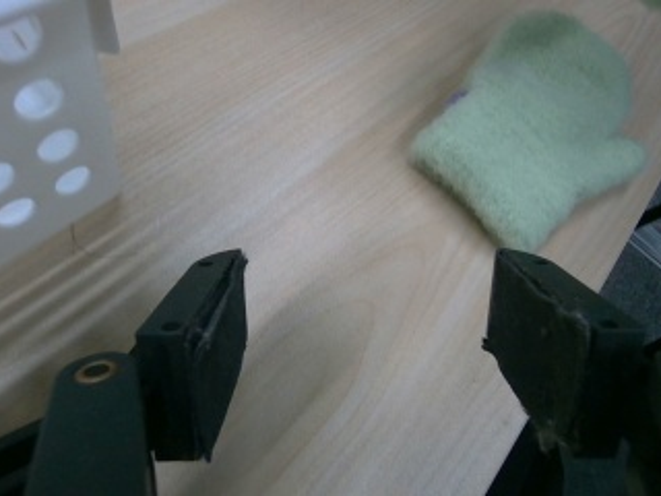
[INFO] point (552, 77) depth (from camera) (centimeters): 18.2
[INFO] point (242, 153) z-depth (centimeters): 15.7
[INFO] Euclidean distance point (263, 315) to point (36, 337) (centimeters): 6.0
[INFO] camera range to point (339, 455) (centimeters): 12.4
[INFO] straight-line distance point (339, 455) to point (529, 71) (centimeters): 16.2
